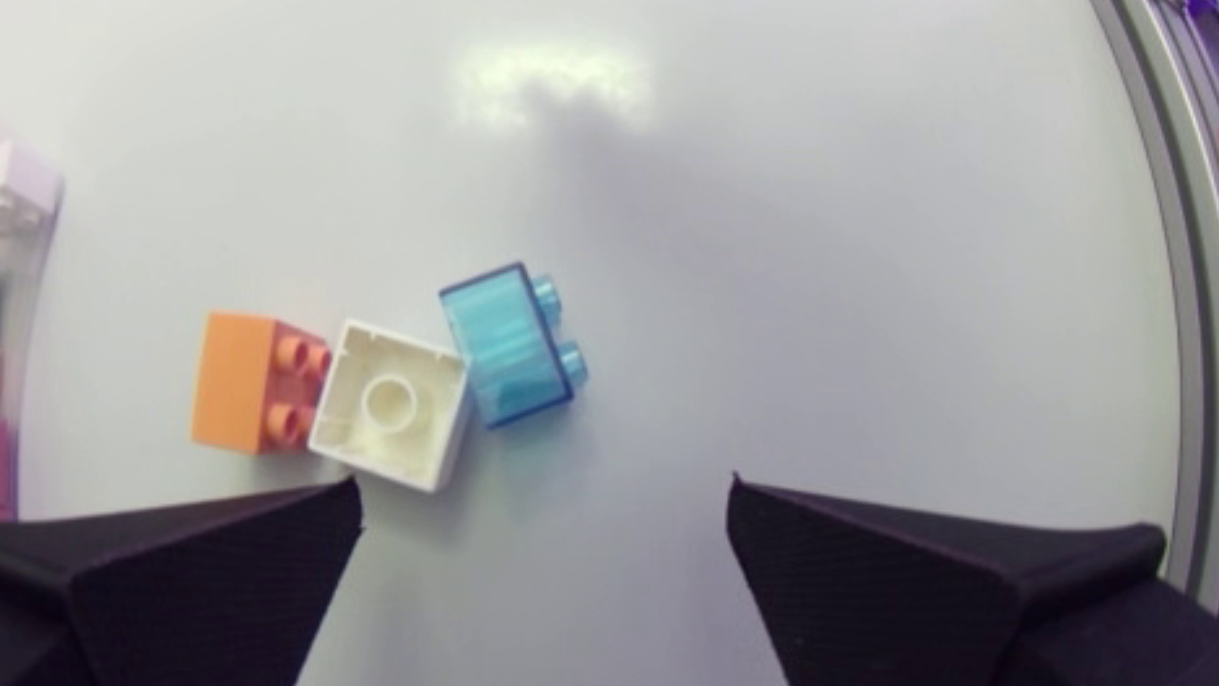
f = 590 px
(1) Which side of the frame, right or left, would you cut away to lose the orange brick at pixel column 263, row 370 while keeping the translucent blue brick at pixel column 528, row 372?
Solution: left
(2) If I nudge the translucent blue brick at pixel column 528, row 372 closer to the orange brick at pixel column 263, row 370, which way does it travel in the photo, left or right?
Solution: left
